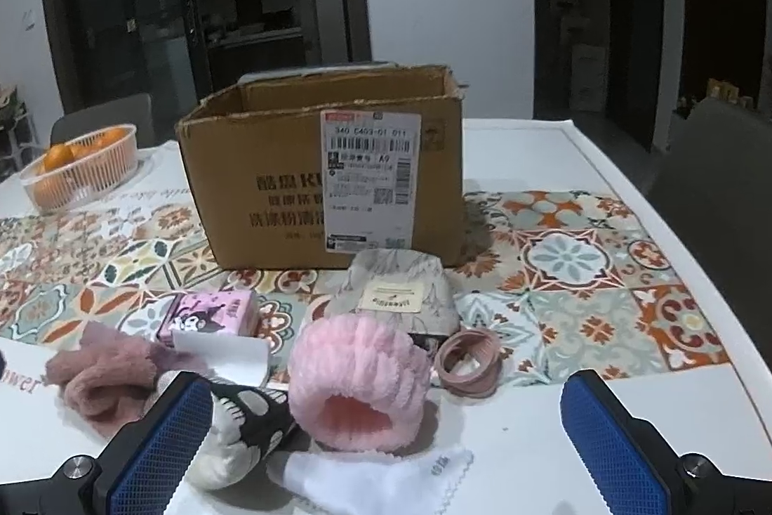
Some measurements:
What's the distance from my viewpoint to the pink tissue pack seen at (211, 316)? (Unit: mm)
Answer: Roughly 301 mm
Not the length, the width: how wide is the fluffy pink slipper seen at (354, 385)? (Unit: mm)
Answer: Roughly 71 mm
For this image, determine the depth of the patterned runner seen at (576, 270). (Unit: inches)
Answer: Roughly 14.1 in
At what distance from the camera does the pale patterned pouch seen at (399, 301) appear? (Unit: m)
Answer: Roughly 0.322 m
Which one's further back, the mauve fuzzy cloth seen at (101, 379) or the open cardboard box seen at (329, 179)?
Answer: The open cardboard box
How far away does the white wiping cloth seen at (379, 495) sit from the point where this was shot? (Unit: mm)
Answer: Roughly 196 mm
